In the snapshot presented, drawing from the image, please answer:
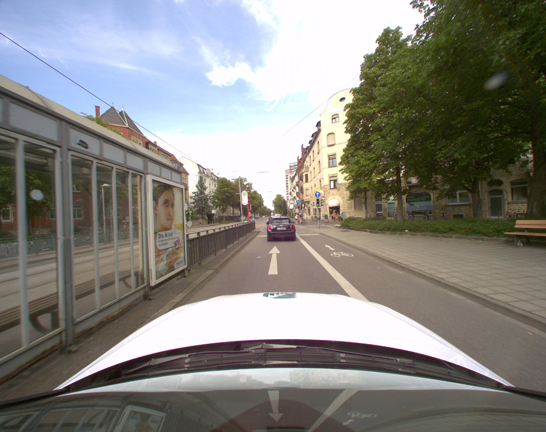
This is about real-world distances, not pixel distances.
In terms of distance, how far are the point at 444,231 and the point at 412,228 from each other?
1405 mm

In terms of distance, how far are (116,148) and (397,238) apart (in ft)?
35.6

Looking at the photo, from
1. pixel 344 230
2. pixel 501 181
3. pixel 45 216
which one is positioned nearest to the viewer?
pixel 45 216

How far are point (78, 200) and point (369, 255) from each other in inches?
304

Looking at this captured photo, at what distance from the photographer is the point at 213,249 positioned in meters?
6.99

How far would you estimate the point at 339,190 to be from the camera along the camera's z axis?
1267 inches

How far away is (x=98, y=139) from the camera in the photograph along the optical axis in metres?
2.56

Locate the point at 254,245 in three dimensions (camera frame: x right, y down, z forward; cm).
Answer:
(-109, 151, 1005)

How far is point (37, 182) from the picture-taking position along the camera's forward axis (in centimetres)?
190

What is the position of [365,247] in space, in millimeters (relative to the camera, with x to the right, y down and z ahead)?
(3616, 1313, 8324)

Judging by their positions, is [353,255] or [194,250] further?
[353,255]

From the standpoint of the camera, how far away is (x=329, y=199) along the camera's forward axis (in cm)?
3304

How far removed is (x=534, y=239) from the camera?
655 centimetres

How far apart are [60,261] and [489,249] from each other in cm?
990

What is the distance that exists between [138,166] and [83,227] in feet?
4.12

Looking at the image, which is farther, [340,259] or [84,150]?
[340,259]

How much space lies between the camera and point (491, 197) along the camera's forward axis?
2082 cm

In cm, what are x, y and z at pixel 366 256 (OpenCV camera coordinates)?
(312, 143, 709)

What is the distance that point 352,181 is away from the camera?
92.0ft

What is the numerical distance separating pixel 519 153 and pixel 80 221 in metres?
14.8

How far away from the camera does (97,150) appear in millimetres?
2506

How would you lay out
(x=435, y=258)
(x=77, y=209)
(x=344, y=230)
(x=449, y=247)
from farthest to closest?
(x=344, y=230), (x=449, y=247), (x=435, y=258), (x=77, y=209)

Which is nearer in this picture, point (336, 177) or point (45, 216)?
point (45, 216)
